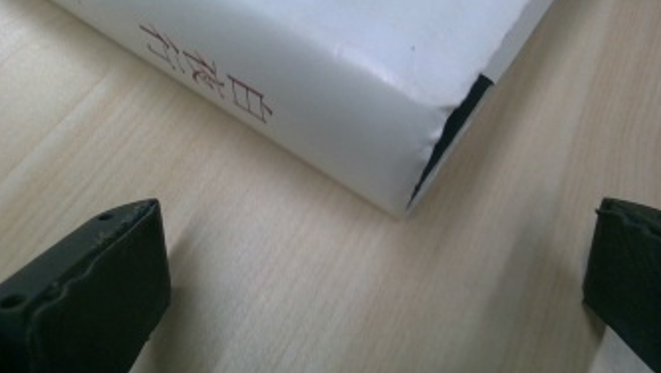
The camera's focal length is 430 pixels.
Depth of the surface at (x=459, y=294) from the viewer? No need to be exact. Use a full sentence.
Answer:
The range from the camera to the surface at (x=459, y=294) is 9 centimetres.
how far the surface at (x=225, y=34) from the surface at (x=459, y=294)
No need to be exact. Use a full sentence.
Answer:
As the crow flies, the surface at (x=225, y=34) to the surface at (x=459, y=294) is 7 centimetres.
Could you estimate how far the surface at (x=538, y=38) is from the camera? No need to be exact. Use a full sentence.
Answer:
From the look of it, the surface at (x=538, y=38) is 13 centimetres from the camera.
